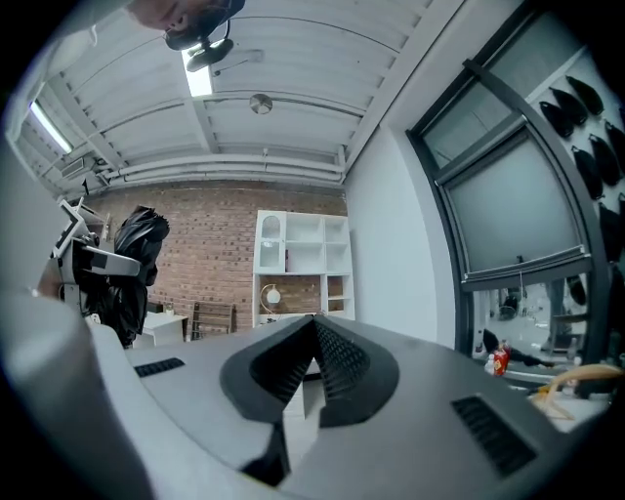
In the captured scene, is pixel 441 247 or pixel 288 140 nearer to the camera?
pixel 441 247

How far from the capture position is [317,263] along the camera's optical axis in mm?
1781

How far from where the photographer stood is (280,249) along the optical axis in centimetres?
146.3

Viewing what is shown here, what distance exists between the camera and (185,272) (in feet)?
4.74

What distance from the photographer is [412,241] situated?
0.99 meters

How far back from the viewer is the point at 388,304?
1.20 m

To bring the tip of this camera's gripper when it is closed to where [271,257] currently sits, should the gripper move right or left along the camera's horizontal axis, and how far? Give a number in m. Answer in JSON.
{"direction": "left", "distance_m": 0.423}

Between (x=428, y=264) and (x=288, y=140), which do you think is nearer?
(x=428, y=264)

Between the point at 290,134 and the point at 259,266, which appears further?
the point at 290,134

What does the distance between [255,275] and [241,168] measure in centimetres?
137.1

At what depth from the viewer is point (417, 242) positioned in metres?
0.94

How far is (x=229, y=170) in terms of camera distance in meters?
1.68

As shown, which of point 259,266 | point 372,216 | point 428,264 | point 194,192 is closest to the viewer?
point 428,264

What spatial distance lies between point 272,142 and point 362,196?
1.44 metres

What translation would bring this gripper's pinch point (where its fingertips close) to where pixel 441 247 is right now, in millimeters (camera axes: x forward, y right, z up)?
(774, 933, 27)

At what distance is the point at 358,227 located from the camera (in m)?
1.81

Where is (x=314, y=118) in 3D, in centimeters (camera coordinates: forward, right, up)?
(147.2, 0.1, 152.3)

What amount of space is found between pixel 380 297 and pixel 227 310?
1.66 meters

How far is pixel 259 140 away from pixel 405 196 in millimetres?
1942

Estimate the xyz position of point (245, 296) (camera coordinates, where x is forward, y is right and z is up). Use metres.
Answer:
(1.555, -0.797, -0.604)

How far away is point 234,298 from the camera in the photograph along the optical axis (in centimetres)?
152.1

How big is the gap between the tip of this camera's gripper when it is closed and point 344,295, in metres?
1.70

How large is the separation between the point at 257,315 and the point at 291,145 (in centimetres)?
220.8

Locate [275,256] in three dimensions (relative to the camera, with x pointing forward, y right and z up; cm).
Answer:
(145.0, -39.2, -12.4)

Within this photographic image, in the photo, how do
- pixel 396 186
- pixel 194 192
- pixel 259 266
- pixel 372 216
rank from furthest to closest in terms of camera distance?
pixel 194 192 → pixel 372 216 → pixel 259 266 → pixel 396 186

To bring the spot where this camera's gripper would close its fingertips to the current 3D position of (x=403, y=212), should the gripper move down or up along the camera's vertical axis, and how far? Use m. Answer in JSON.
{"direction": "up", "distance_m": 0.311}

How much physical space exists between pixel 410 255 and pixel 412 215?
0.31m
